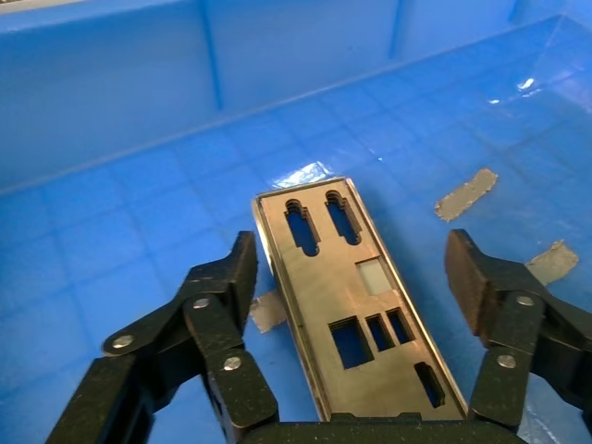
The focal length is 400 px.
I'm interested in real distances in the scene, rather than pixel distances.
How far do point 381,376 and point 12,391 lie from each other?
0.14m

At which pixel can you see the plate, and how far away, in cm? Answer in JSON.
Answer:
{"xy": [351, 305], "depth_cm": 16.1}

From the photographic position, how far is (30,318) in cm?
17.3

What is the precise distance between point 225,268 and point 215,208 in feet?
0.25

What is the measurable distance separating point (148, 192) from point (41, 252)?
0.06 meters

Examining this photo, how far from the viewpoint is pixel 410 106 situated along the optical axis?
0.841ft

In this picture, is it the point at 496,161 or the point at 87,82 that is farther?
the point at 496,161

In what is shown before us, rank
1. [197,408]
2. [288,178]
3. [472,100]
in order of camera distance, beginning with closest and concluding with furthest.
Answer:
[197,408] < [288,178] < [472,100]

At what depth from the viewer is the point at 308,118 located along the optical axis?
0.810 feet

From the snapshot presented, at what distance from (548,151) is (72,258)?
26.7 cm

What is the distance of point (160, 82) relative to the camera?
204mm

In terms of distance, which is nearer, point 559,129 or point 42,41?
point 42,41

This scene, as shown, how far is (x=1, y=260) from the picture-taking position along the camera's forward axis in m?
0.19

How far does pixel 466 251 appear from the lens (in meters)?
0.14

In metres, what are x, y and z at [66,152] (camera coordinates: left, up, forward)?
(0.114, 0.035, 0.209)

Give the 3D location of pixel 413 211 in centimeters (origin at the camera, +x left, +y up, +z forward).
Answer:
(-6.1, 0.6, 20.7)

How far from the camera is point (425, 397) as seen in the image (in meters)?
0.14

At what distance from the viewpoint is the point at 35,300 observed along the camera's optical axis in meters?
0.18
